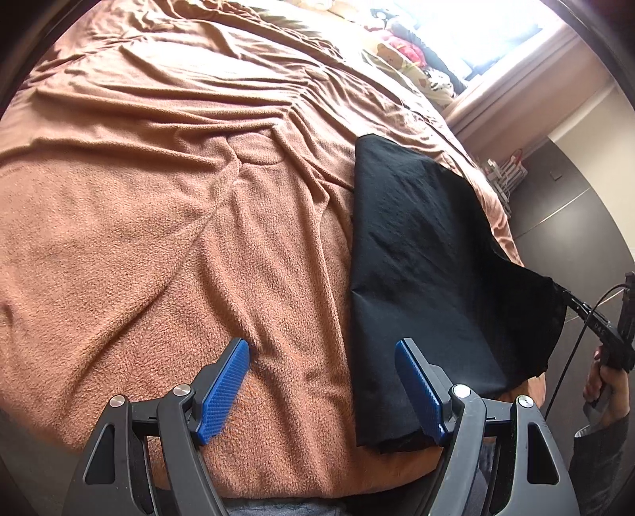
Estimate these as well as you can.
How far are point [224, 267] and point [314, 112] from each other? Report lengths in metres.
Approx. 0.296 m
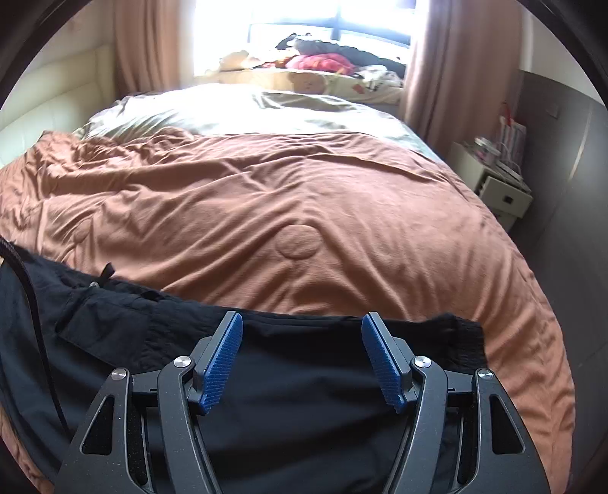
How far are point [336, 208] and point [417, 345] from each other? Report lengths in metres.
Approx. 0.188 m
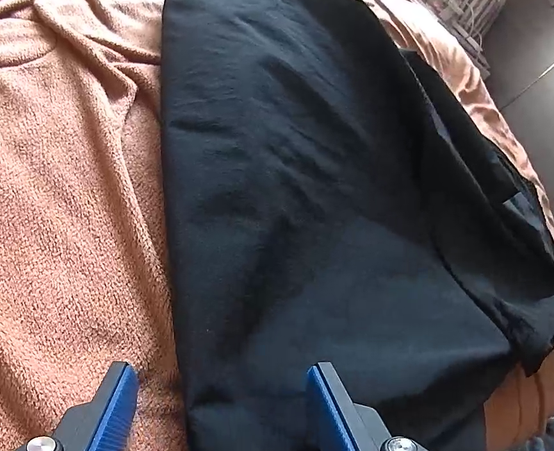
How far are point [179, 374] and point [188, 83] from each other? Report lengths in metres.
Approx. 0.139 m
